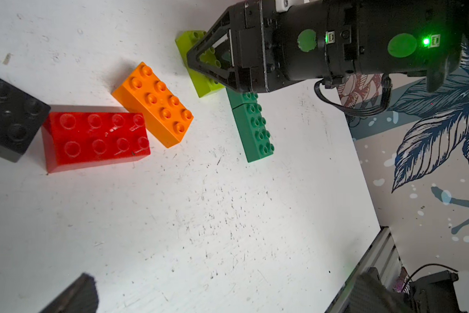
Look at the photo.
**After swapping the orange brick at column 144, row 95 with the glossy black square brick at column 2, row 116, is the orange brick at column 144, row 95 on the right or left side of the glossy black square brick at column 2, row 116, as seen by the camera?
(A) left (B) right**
(A) left

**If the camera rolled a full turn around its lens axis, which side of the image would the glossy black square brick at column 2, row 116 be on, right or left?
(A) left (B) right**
(A) left

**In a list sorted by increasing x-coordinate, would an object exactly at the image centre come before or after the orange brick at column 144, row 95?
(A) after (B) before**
(A) after

